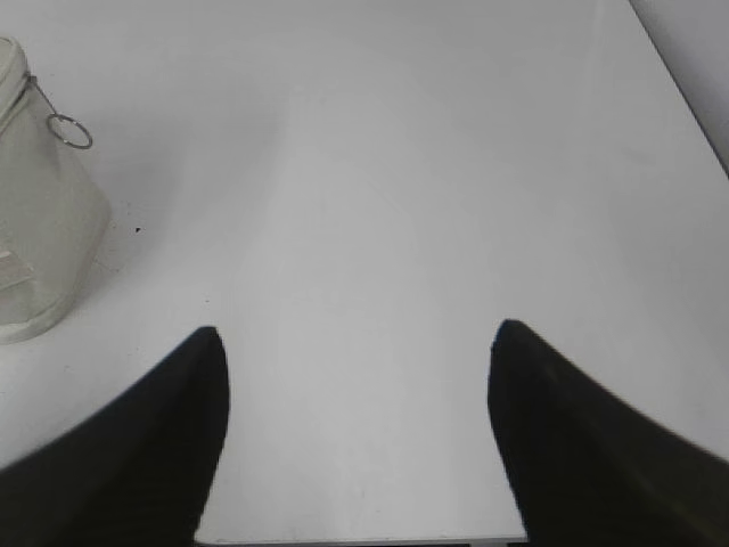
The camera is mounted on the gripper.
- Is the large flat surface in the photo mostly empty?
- Yes, mostly empty.
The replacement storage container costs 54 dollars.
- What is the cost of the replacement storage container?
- The replacement storage container costs 54 dollars.
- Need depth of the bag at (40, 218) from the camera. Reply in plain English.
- In this image, the depth of the bag at (40, 218) is roughly 327 mm.
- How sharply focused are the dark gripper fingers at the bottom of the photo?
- They are blurred.
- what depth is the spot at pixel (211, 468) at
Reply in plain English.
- Measured from the camera, the spot at pixel (211, 468) is 109 mm away.
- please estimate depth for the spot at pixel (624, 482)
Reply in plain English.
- The distance from the camera to the spot at pixel (624, 482) is 66 mm.
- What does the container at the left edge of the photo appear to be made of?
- It appears to be made of fabric or a similar soft material.
